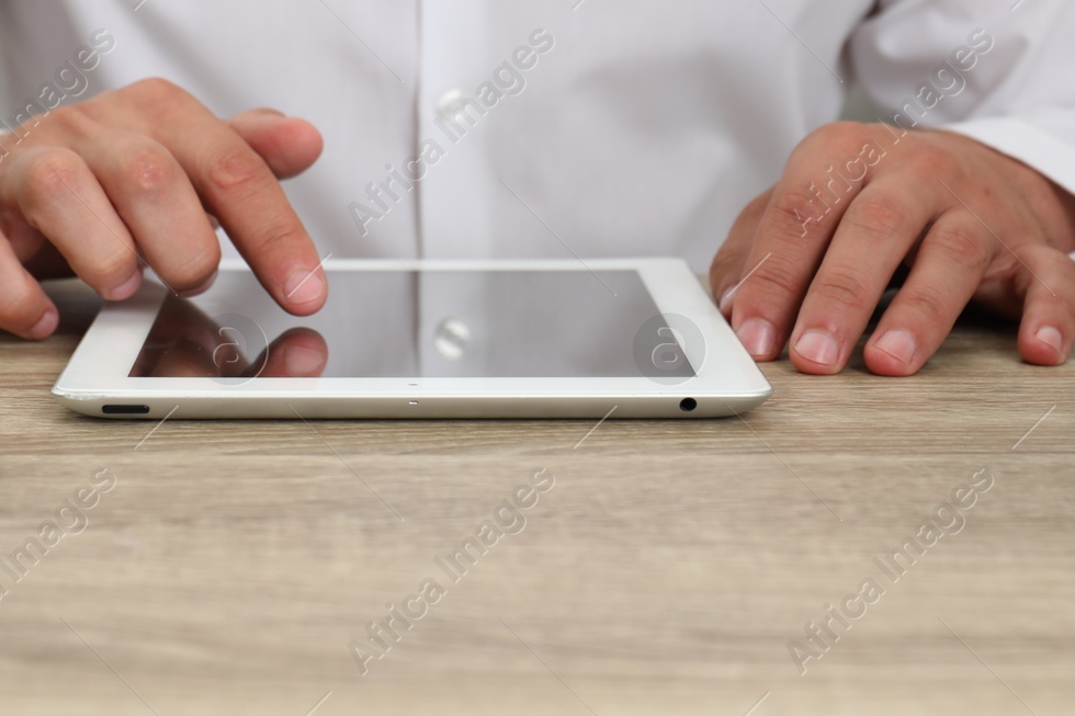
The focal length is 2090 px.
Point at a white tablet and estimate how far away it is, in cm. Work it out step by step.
Pixel: (423, 348)
Edge pixels: (76, 353), (734, 338)
Apparent span = √((734 − 76)² + (353 − 338)²) = 658 px
Actual span ≈ 18.3 cm
Distance from the camera = focal length × actual span / apparent span = 2090 × 18.3 / 658 = 58.1 cm
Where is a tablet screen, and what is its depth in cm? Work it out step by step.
Pixel: (433, 327)
Edge pixels: (149, 332), (666, 327)
Apparent span = √((666 − 149)² + (332 − 327)²) = 517 px
Actual span ≈ 15.0 cm
Distance from the camera = focal length × actual span / apparent span = 2090 × 15.0 / 517 = 60.6 cm
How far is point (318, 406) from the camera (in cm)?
53.6
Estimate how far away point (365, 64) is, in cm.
89.3
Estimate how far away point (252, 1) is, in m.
0.898
